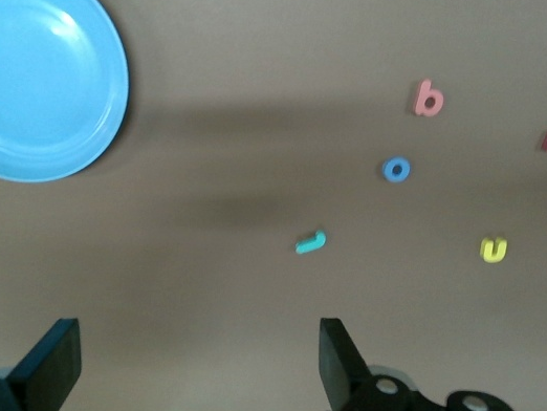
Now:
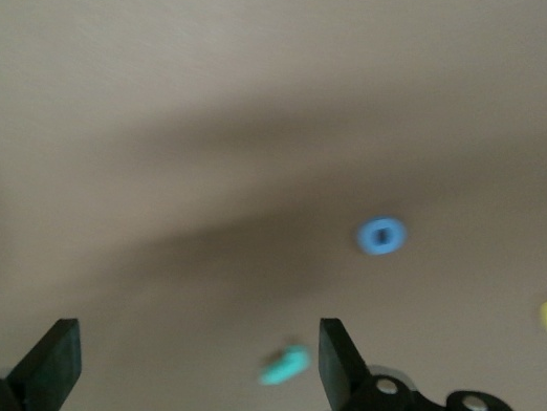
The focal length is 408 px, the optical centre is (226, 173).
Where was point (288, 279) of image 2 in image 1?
[332, 184]
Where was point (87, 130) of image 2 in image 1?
[235, 55]
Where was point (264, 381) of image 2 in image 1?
[300, 250]
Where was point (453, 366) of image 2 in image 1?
[418, 268]
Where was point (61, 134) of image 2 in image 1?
[218, 54]
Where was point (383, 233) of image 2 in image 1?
[399, 167]
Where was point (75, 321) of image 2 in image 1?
on the gripper
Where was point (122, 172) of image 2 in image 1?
[249, 88]
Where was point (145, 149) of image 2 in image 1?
[268, 77]
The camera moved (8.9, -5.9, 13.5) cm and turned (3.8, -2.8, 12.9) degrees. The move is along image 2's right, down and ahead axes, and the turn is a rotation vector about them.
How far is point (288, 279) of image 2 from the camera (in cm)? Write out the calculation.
Same point in image 1: (332, 184)
Lens distortion: small
With the camera's turn undone = (332, 184) rotated by (-3.8, 2.8, -12.9) degrees = (356, 185)
Disparity in y = 185 - 279 = -94 px
Pixels from centre = 185 - 173 = 12 px
Depth = (focal length * move down - pixels from centre * move ahead) / disparity = (408 * (-5.9) - 12 * 13.5) / (-94) = (-2407.2 - 162) / (-94) = -2569.2 / (-94) = 27.3 cm
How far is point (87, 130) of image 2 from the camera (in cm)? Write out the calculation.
Same point in image 1: (235, 55)
Lens distortion: small
With the camera's turn undone = (235, 55) rotated by (-3.8, 2.8, -12.9) degrees = (231, 82)
Disparity in x = 231 - 87 = 144 px
Pixels from centre = 231 - 226 = 5 px
Depth = (focal length * move right - pixels from centre * move ahead) / disparity = (408 * 8.9 - 5 * 13.5) / 144 = (3631.2 - 67.5) / 144 = 3563.7 / 144 = 24.7 cm
